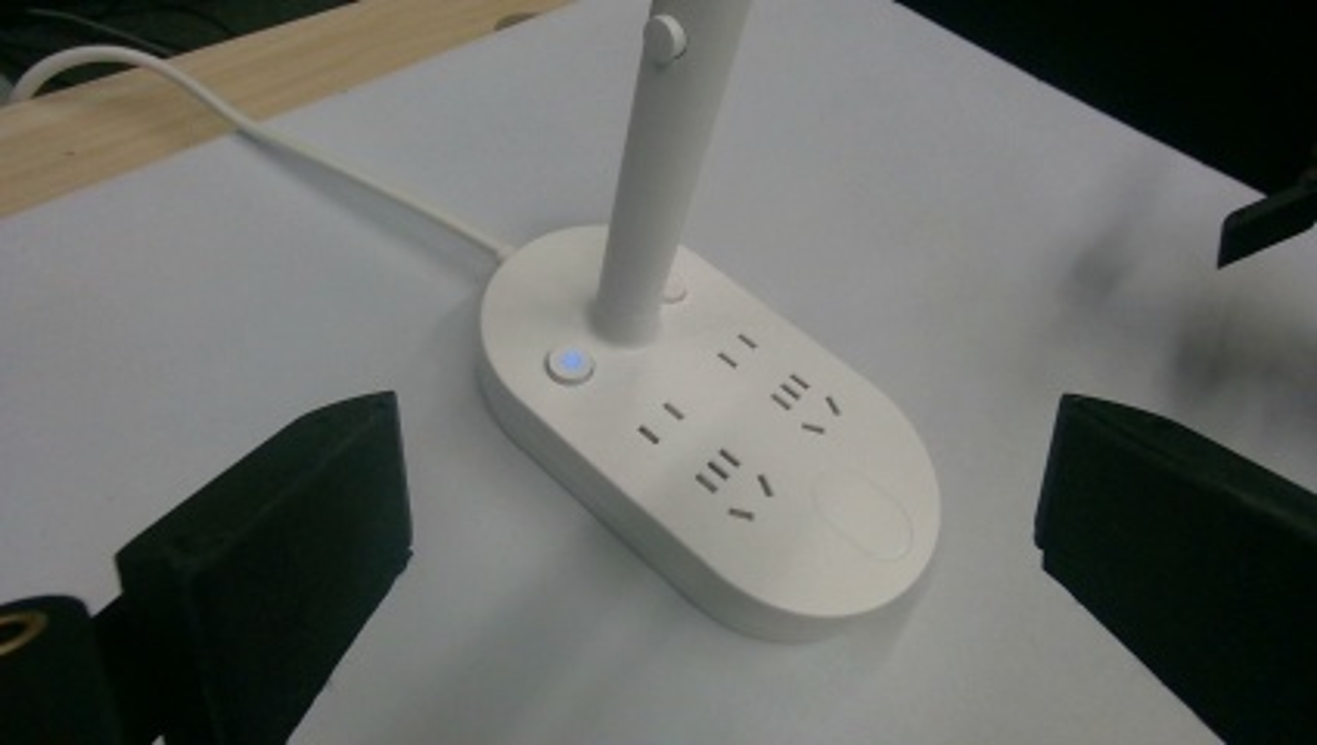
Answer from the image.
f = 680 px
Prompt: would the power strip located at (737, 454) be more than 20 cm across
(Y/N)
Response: N

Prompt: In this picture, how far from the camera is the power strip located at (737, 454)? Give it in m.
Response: 0.219 m

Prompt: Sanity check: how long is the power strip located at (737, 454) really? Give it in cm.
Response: 17.2 cm

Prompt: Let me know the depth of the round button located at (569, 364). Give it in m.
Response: 0.224 m

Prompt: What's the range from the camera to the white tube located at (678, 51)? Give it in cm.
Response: 14.9 cm

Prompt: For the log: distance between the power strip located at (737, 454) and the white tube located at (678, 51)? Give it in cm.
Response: 12.3 cm

